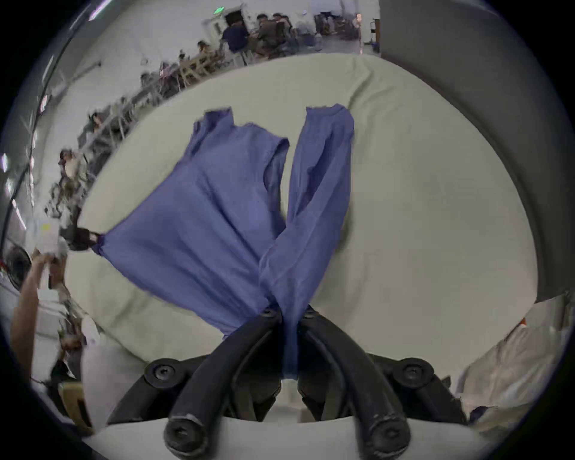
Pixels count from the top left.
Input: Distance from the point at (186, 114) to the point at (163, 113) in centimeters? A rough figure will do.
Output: About 30 cm, straight-line.
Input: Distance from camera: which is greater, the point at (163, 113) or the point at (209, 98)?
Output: Looks like the point at (163, 113).
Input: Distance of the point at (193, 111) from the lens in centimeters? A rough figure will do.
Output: 44 cm from the camera.
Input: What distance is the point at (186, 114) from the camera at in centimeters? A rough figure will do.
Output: Depth: 44 cm.
